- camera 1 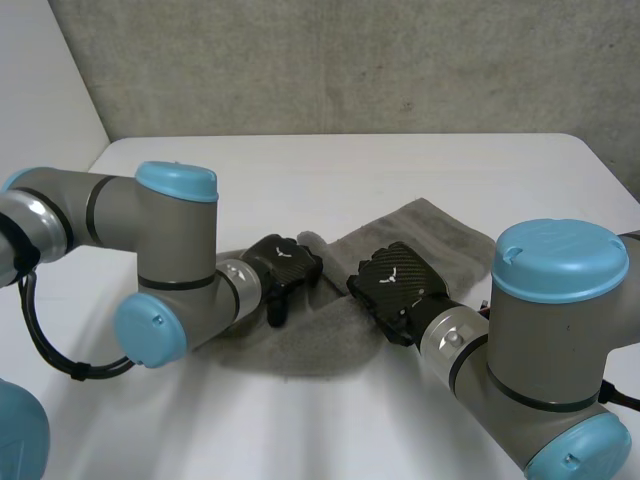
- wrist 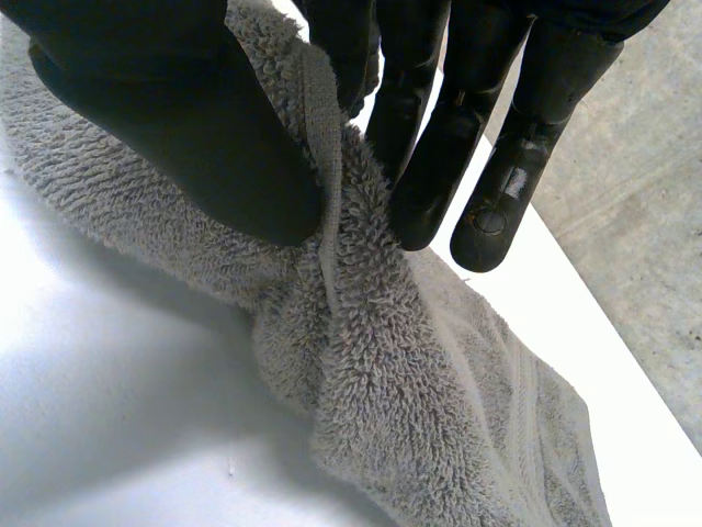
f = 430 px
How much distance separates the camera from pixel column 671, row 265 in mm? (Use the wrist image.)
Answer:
Approximately 574 mm
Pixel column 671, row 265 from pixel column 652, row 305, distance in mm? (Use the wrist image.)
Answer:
Approximately 60 mm
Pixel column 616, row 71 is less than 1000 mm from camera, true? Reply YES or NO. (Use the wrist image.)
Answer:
YES
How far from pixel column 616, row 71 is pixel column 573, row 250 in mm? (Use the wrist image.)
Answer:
Approximately 265 mm
